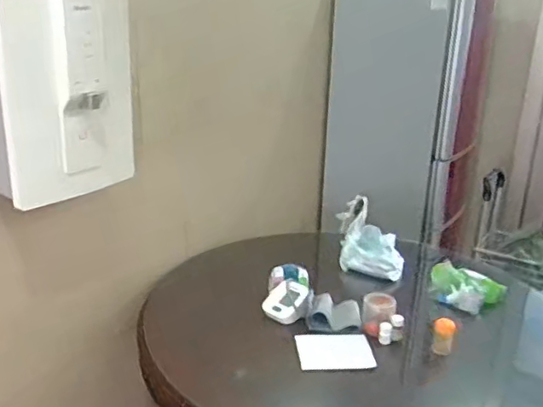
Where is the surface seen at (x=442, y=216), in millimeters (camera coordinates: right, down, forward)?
(788, 61, 2646)

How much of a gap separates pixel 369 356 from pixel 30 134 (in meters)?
0.98

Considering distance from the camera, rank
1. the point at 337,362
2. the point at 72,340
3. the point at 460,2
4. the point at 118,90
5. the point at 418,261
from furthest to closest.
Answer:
1. the point at 418,261
2. the point at 460,2
3. the point at 72,340
4. the point at 337,362
5. the point at 118,90

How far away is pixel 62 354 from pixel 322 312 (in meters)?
0.95

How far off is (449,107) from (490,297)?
1.06 metres

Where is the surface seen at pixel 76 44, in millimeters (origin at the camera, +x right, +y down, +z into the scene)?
(-413, -335, 1157)

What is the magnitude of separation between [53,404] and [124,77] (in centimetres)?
120.8

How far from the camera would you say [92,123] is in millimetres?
1262

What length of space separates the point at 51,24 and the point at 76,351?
1.22 m

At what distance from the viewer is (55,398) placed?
73.32 inches

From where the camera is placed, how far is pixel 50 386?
185.4cm

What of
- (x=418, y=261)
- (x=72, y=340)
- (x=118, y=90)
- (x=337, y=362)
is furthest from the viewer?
(x=418, y=261)

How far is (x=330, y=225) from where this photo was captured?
2878 mm

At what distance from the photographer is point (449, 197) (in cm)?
267.0

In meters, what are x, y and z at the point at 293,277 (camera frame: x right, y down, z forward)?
(0.067, 0.232, 1.738)

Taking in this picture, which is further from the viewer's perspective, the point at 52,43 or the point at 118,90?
the point at 118,90

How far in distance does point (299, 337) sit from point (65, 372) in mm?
908

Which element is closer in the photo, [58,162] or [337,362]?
[58,162]

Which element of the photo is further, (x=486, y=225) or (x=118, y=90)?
(x=486, y=225)

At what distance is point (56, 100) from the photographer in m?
1.17

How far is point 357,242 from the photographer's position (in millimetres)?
1989

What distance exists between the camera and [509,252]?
8.470 feet

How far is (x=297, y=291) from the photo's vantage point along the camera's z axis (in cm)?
161.7
